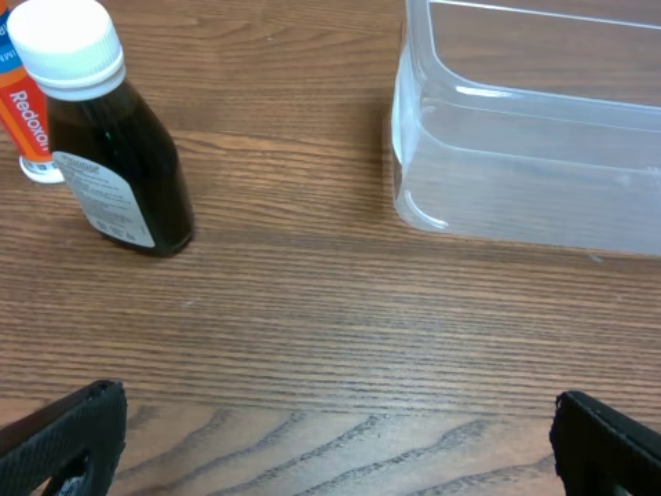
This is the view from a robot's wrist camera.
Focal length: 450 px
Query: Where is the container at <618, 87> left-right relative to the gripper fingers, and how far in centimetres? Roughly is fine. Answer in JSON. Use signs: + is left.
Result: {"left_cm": -22}
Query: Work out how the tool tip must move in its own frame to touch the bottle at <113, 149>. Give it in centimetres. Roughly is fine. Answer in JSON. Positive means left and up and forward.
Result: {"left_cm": 8, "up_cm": 3, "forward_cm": 9}
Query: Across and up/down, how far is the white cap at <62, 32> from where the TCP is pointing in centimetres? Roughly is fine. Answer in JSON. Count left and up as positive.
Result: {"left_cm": 8, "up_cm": 7}
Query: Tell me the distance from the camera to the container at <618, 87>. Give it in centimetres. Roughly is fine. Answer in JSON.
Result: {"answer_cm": 34}
